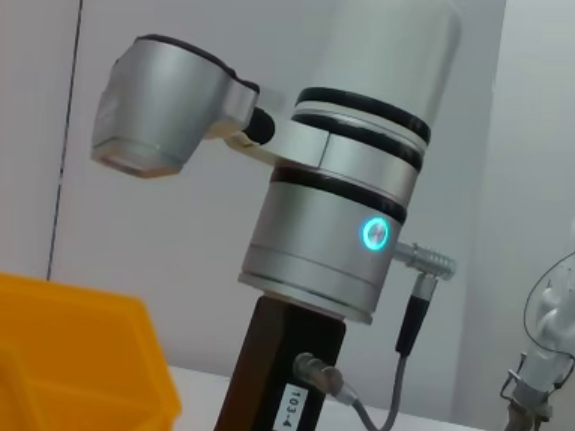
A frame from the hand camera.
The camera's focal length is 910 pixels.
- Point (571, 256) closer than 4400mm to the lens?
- yes
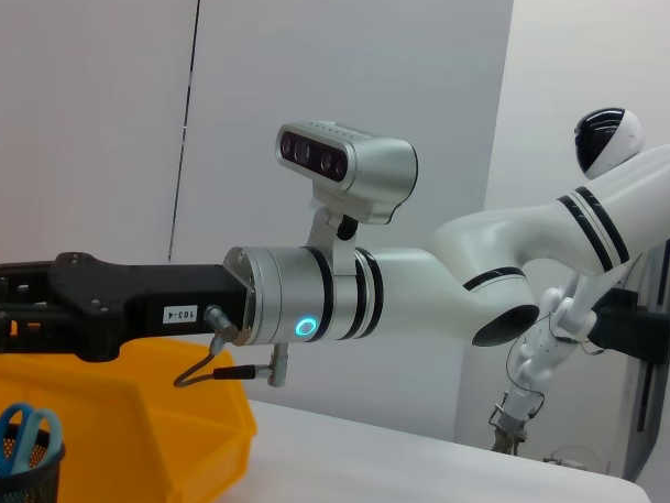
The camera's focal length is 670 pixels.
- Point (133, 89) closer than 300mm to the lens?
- no
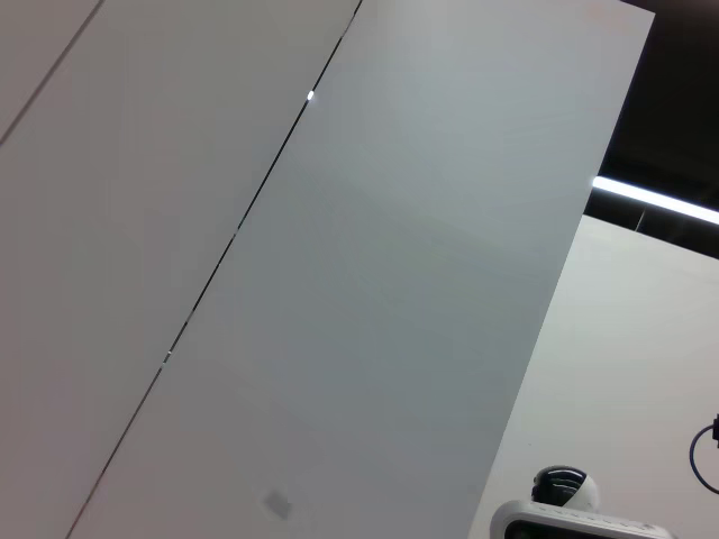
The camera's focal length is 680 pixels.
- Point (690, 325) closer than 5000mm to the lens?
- yes
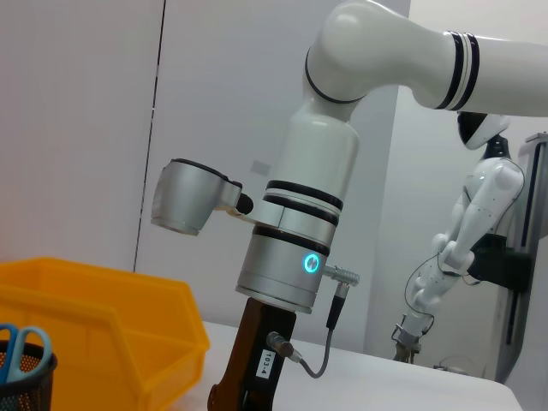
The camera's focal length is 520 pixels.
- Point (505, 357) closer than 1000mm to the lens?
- no
